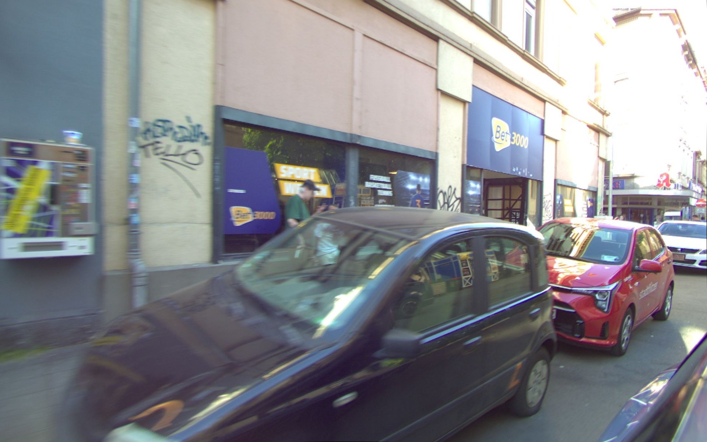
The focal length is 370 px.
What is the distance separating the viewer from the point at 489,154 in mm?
9149

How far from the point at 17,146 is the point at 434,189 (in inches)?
258

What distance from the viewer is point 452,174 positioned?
819 cm

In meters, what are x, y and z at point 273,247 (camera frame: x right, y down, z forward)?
(-0.52, 0.21, 2.53)

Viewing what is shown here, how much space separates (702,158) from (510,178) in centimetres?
3782

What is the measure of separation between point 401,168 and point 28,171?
21.7ft

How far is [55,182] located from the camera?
11.0ft

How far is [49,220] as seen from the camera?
336 cm

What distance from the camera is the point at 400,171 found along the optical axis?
23.2 ft

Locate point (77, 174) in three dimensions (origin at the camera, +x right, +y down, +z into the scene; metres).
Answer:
(-2.56, -0.38, 3.45)

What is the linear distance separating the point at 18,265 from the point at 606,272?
6.09 metres

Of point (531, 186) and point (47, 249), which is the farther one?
point (531, 186)

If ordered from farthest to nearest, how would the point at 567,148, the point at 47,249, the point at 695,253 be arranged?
the point at 567,148
the point at 695,253
the point at 47,249

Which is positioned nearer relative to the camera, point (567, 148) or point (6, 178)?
point (6, 178)

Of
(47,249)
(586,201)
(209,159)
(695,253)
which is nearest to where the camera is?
(47,249)

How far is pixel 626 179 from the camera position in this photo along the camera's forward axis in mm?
24054

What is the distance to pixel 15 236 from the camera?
321 centimetres

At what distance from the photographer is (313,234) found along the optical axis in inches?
97.1

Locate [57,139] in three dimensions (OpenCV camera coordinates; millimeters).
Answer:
(-2886, -736, 3620)

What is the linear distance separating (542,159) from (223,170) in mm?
10109

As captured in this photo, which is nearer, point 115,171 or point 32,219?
point 32,219

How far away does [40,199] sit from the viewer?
334 centimetres

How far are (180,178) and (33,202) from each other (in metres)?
1.44
